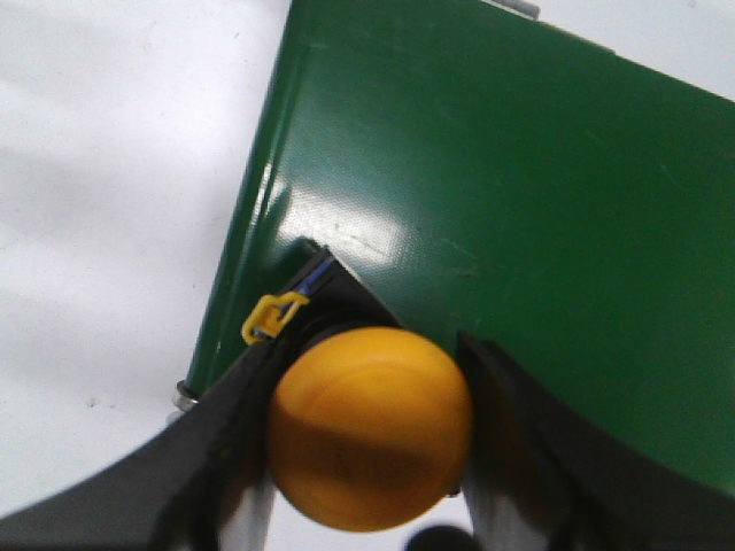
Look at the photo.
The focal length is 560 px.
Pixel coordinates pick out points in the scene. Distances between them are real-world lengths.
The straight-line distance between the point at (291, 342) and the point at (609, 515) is 8.1 cm.
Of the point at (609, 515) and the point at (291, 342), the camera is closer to the point at (609, 515).
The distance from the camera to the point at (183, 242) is 24.2 cm.
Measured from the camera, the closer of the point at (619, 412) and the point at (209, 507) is the point at (209, 507).
